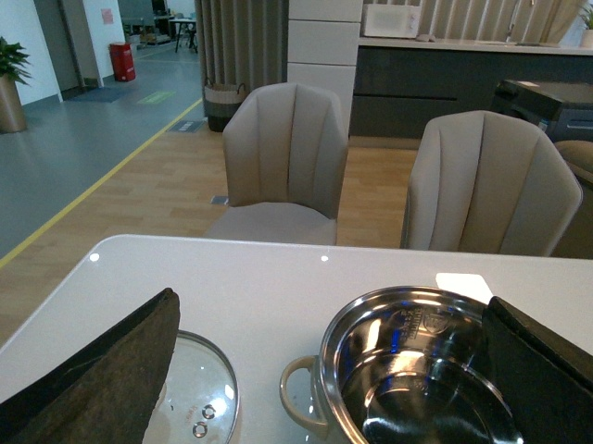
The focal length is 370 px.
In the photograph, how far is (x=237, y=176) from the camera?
1480mm

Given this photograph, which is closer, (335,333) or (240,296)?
(335,333)

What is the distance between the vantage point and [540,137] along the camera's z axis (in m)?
1.075

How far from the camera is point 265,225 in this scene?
4.635 feet

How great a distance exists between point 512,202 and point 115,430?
4.165 feet

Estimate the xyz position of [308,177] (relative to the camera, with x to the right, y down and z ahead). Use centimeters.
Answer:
(5.0, -20.4, 149.0)

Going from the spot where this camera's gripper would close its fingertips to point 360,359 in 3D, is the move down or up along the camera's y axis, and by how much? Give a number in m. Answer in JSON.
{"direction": "down", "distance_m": 0.127}

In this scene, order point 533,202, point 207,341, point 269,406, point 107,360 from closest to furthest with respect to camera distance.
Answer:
point 107,360, point 269,406, point 207,341, point 533,202

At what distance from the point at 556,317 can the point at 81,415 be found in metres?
0.744

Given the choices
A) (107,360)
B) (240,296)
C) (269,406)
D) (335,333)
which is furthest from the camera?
(240,296)

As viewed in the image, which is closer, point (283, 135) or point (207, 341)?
point (207, 341)

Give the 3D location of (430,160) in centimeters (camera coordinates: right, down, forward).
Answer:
(39.0, -19.5, 106.7)

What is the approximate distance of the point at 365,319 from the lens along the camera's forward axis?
0.410 m

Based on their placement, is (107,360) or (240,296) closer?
(107,360)

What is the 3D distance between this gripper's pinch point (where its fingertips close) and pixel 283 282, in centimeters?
57.4

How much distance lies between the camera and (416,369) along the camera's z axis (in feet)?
1.435

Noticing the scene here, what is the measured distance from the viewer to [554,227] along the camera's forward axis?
105.2cm

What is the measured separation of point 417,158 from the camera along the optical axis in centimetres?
108.2

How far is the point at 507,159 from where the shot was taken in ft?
3.601

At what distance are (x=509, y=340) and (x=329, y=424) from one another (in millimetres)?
268

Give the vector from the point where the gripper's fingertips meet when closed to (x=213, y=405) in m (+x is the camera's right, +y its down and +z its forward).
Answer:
(-0.109, 0.196, 0.348)

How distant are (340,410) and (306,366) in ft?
0.205

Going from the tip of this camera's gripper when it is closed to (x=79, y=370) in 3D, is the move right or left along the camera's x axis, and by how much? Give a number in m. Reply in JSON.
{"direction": "left", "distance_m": 0.049}

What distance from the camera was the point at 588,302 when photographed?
653mm

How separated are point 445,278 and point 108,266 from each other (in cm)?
63.5

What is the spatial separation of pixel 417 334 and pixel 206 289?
367 mm

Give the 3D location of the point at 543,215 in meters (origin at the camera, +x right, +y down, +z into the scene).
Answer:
(0.723, -0.038, 1.070)
